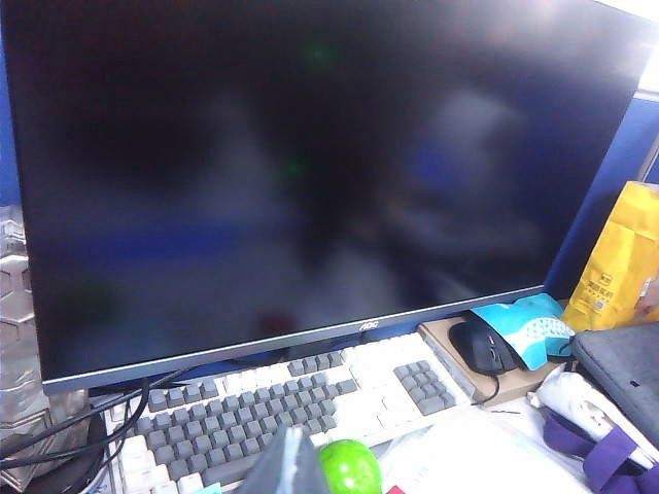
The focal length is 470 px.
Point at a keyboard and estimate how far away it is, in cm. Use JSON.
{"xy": [200, 434], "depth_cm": 50.2}
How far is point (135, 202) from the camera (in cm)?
31.2
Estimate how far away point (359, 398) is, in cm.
59.9
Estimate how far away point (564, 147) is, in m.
0.53
